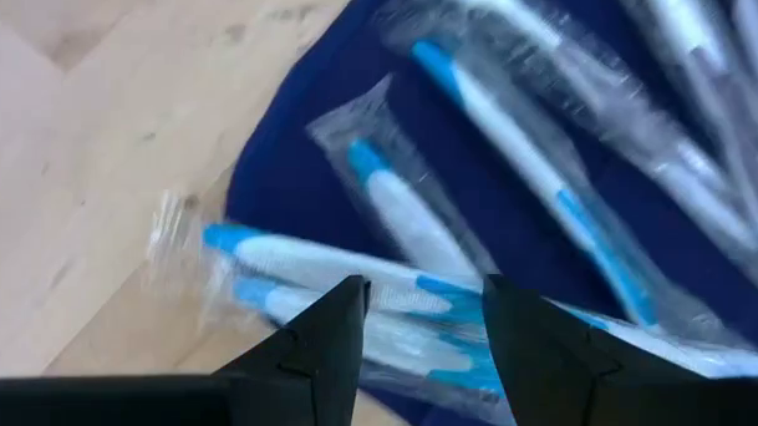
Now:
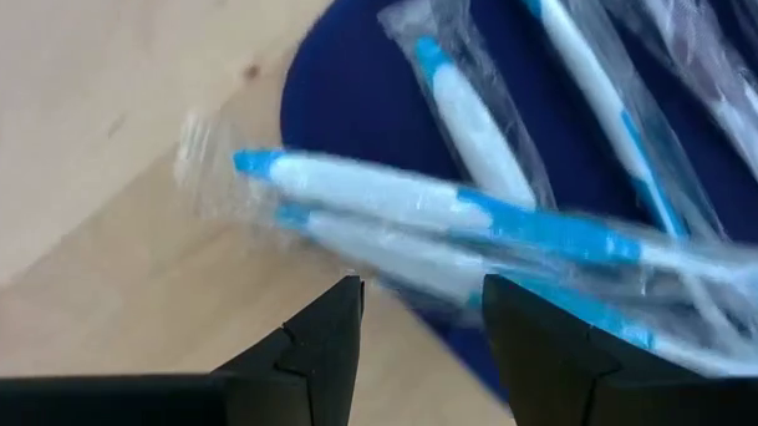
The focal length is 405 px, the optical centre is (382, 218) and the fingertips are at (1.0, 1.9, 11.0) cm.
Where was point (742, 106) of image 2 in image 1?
[679, 161]
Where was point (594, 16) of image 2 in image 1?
[519, 98]
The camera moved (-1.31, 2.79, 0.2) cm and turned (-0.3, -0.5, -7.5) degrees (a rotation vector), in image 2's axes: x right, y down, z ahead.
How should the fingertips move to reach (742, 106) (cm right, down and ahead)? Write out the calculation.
Match in image 1: (679, 161)
Lens distortion: small
Corrected for the turn = (679, 161) rotated by (0.3, 0.5, 7.5) degrees = (690, 198)
Shift in y = 198 − 106 = 92 px
Pixels from centre = 198 − 218 = -20 px
Depth = (focal length × move down − pixels from centre × move ahead) ÷ shift = (405 × 2.79 − (-20) × 0.2) ÷ 92 = (1129.95 − (-4)) ÷ 92 = 1133.95 ÷ 92 = 12.3 cm
Right of the camera ≈ 11.1 cm
Down from the camera ≈ -3.4 cm
From the fingertips = (right, down, depth) − fingertips = (11.1, -3.4, 12.3) − (1.0, 1.9, 11.0) = (10.1, -5.3, 1.3) cm
Would closing now pinch that exact spot? no
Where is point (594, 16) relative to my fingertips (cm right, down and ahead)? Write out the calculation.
Match in image 1: (519, 98)
Lens distortion: small
Corrected for the turn = (519, 98) rotated by (0.3, 0.5, 7.5) degrees = (538, 115)
Shift in y = 115 − 16 = 99 px
Pixels from centre = 115 − 218 = -103 px
Depth = (focal length × move down − pixels from centre × move ahead) ÷ shift = (405 × 2.79 − (-103) × 0.2) ÷ 99 = (1129.95 − (-20.6)) ÷ 99 = 1150.55 ÷ 99 = 11.6 cm
Right of the camera = (x − centre x) × depth ÷ focal length = (594 − 382) × 11.6 ÷ 405 = 6.1 cm
Down from the camera = (y − centre y) × depth ÷ focal length = (16 − 218) × 11.6 ÷ 405 = -5.8 cm
From the fingertips = (right, down, depth) − fingertips = (6.1, -5.8, 11.6) − (1.0, 1.9, 11.0) = (5.1, -7.7, 0.6) cm
Would closing now pinch that exact spot? no
